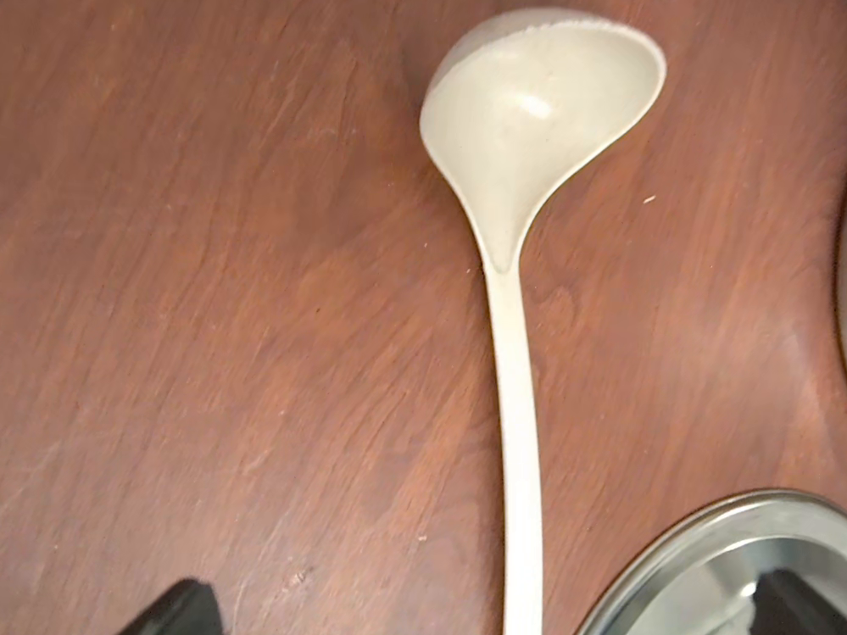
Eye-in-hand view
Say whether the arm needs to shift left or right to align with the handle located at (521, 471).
right

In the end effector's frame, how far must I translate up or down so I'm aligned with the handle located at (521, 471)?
down: 8.0 centimetres

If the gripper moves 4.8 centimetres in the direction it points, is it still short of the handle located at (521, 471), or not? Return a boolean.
true

